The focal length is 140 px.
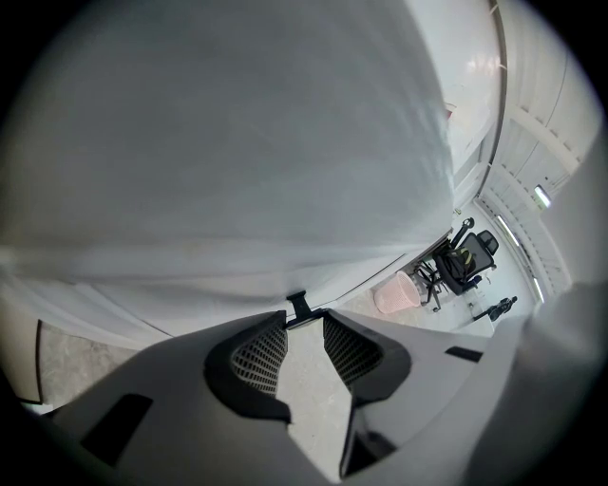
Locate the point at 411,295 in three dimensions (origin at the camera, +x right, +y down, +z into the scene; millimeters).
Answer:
(810, 394, 893)

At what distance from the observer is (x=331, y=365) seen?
21.86 inches

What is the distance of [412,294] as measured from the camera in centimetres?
89.5

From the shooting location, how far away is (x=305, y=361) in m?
0.53

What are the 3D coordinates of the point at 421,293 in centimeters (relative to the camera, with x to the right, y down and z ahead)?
(150.1, 64.7, 147.8)

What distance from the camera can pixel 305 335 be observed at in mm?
609

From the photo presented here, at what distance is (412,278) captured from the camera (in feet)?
5.17

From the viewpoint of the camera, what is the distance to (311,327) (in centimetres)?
65.3

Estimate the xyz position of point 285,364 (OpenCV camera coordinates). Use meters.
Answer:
(-0.074, 0.502, 0.485)

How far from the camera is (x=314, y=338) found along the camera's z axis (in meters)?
0.62

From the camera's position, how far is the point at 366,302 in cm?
94.1

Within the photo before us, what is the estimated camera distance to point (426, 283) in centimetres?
154.5
